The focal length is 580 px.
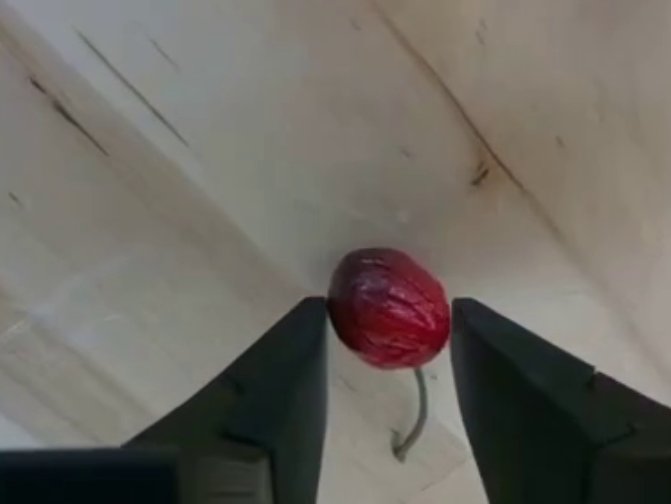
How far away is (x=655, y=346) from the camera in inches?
4.56

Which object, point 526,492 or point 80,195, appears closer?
point 526,492

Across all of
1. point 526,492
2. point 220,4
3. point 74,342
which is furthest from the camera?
point 74,342

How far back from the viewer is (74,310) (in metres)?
0.117

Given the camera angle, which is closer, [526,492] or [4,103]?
[526,492]

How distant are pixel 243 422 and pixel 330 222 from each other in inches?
2.04

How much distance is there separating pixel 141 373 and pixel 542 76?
9.7cm

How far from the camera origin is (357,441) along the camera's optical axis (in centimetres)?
12.5

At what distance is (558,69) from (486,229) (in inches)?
1.21

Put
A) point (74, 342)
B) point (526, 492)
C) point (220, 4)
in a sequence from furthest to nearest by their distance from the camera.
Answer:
point (74, 342) → point (220, 4) → point (526, 492)

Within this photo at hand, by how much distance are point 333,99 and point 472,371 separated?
51 millimetres

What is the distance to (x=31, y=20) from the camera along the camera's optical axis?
9.8 centimetres

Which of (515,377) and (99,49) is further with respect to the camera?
(99,49)

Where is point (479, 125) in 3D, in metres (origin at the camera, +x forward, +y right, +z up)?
(0.102, 0.026, 0.023)

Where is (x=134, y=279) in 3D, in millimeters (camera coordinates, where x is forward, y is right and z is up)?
(114, -39, -5)

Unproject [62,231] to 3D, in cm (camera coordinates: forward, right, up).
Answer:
(11.0, -5.1, 0.4)

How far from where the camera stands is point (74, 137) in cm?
10.5

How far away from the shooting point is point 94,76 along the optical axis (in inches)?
3.98

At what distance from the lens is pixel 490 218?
0.107 m

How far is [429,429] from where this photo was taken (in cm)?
12.3

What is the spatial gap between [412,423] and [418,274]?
1.48 inches

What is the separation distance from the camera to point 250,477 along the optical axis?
0.161 ft

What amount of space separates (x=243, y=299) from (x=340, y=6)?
57 mm
